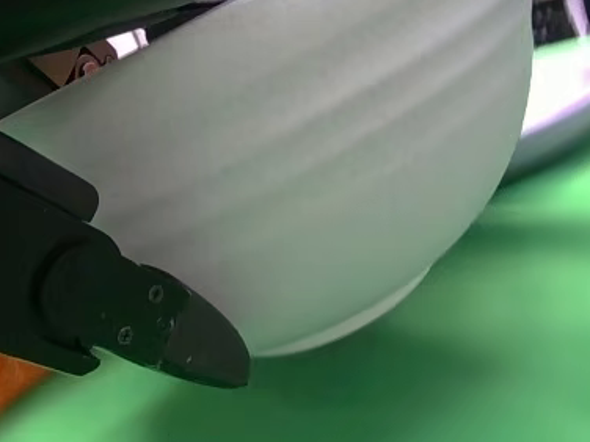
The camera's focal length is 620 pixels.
depth at the spot at pixel (462, 320) ... 21.1 cm.
range to the spot at pixel (134, 425) ... 21.5 cm.
less depth (the spot at pixel (528, 383) vs the spot at pixel (195, 143)) ... The spot at pixel (195, 143).
shallower of the spot at pixel (576, 46) and the spot at pixel (27, 414) ... The spot at pixel (27, 414).
the spot at pixel (297, 38) z distance from camera ... 11.7 cm.
direct distance the spot at pixel (27, 414)–the spot at pixel (528, 383) ... 19.0 cm.
